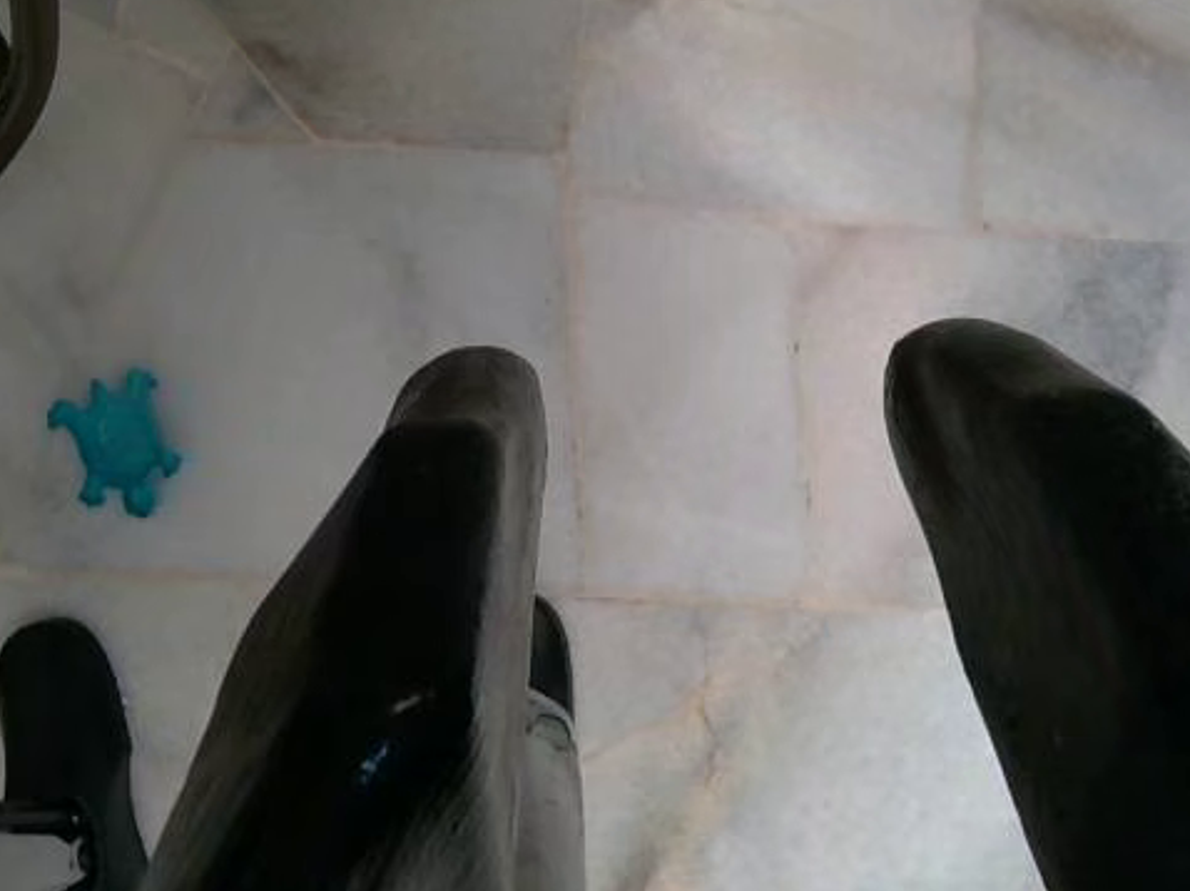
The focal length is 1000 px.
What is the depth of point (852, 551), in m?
0.64
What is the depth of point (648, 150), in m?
0.68
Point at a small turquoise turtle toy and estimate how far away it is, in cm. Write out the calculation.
Position in the image: (118, 434)
Opposite edges: (95, 381), (138, 516)
Size in the image = √((138 - 95)² + (516 - 381)²) = 142 px
True size ≈ 9.2 cm
Distance = focal length · true size / size in the image = 1000 · 9.2 / 142 = 64.8 cm
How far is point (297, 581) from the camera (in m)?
0.06
